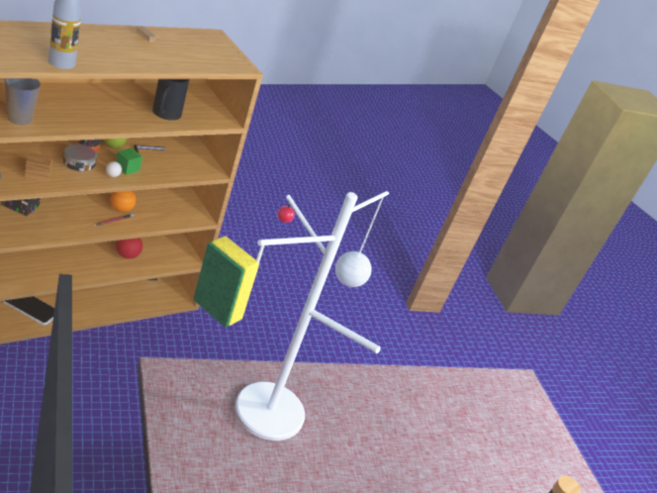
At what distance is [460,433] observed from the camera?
4.816 ft

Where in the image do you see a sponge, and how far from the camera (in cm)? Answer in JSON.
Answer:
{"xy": [225, 281], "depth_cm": 101.2}

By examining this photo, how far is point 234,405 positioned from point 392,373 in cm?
33.9

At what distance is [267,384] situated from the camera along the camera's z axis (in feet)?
4.585

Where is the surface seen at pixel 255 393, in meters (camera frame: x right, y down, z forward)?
(-0.126, 0.253, 1.373)

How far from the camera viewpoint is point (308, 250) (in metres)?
2.949

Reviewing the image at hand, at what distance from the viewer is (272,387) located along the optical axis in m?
1.396

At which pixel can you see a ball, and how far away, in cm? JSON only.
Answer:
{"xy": [352, 269], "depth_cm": 124.3}

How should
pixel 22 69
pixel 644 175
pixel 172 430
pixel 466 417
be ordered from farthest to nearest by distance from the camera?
1. pixel 644 175
2. pixel 22 69
3. pixel 466 417
4. pixel 172 430

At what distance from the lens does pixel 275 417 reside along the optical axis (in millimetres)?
1344

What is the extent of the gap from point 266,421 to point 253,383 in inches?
3.26

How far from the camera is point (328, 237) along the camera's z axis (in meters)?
1.125

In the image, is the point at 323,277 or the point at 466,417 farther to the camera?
the point at 466,417

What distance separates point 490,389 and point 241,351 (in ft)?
3.372

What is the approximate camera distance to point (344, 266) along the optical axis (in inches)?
49.10

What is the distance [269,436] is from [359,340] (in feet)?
0.868

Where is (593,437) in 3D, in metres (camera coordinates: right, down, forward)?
(0.856, 0.616, 2.612)

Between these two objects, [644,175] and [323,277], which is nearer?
[323,277]

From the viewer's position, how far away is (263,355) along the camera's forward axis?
8.031 ft
